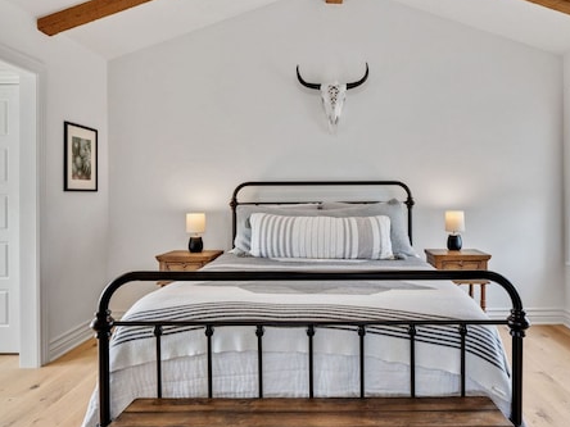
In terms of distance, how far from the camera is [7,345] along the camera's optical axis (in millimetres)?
3830

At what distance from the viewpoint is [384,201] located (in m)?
4.27

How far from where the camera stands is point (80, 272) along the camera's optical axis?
4069mm

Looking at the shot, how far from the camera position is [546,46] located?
3.99m

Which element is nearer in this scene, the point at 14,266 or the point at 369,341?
the point at 369,341

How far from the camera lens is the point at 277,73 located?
4325mm

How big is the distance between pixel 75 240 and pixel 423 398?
128 inches

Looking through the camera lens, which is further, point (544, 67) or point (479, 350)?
point (544, 67)

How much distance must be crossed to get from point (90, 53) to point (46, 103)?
857 mm

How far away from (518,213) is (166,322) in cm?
358

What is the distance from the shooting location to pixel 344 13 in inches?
168

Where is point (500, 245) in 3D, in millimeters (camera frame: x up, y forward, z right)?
(-304, 4178, 2032)

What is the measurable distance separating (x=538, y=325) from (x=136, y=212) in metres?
3.93

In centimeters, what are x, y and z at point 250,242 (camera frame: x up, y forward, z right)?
(-23, 364, -26)

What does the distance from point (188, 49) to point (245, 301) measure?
10.6 ft

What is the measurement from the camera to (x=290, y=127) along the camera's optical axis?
14.2 feet

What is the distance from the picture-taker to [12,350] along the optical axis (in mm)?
3828

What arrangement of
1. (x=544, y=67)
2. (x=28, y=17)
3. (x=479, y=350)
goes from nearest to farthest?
(x=479, y=350), (x=28, y=17), (x=544, y=67)

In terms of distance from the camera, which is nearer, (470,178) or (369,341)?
(369,341)

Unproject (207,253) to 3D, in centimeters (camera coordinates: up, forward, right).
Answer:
(-34, 409, -66)

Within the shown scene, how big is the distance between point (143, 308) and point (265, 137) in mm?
2645

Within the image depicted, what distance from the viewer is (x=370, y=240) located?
131 inches

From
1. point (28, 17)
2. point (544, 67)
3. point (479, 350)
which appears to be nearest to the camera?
point (479, 350)
